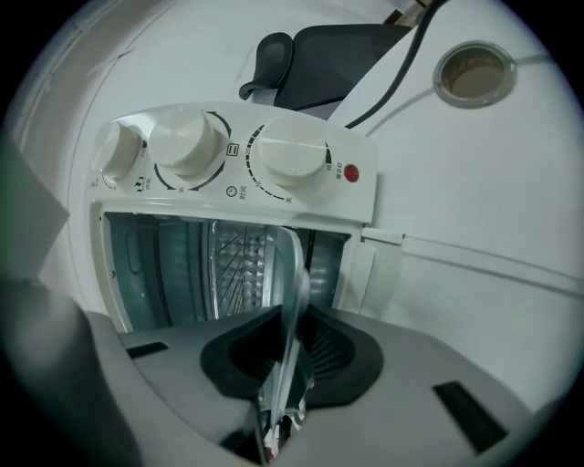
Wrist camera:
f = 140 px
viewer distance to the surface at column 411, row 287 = 3 in
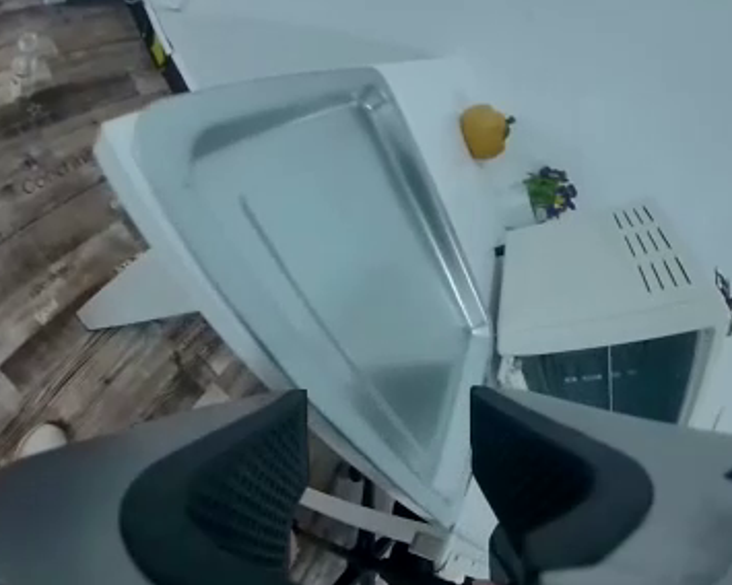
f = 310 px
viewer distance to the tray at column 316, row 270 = 7 in
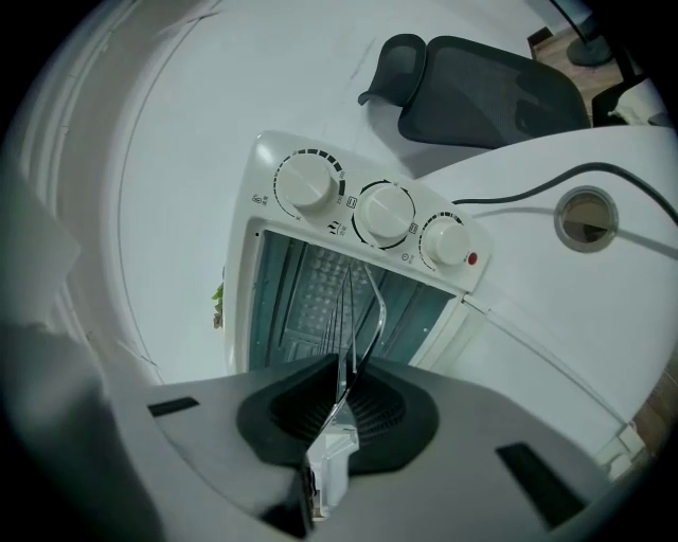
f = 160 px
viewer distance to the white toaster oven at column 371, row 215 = 4 in
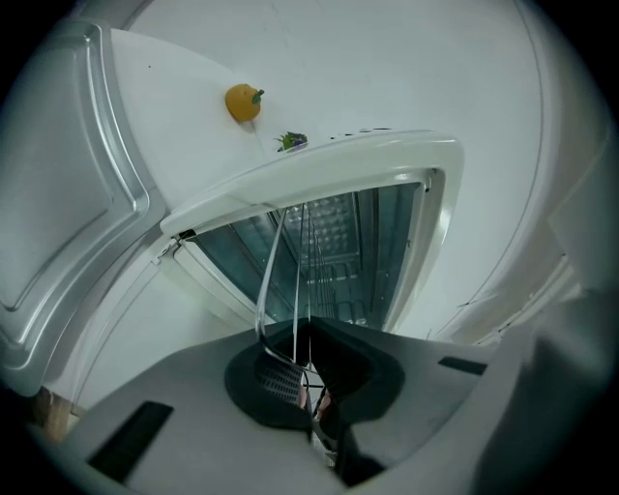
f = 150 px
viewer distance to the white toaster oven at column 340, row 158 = 3 in
